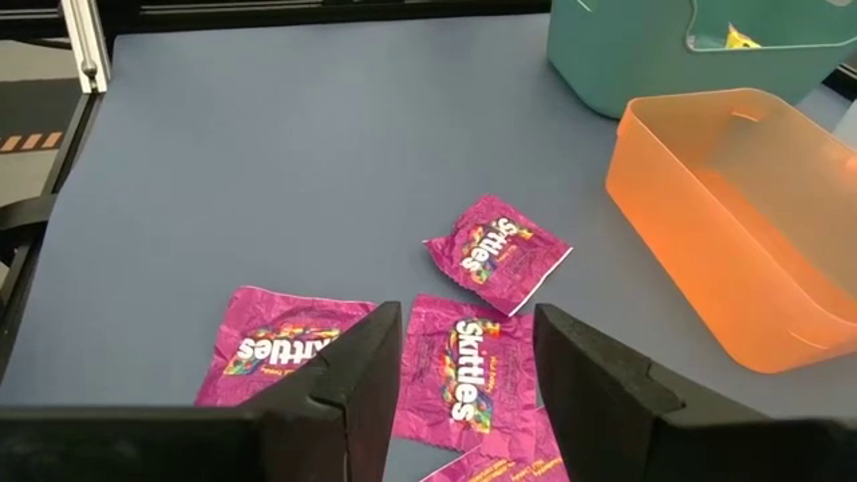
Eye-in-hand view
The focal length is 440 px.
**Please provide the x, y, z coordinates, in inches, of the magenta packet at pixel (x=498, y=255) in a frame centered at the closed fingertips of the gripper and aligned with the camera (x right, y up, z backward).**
[1.3, 0.4, -6.5]

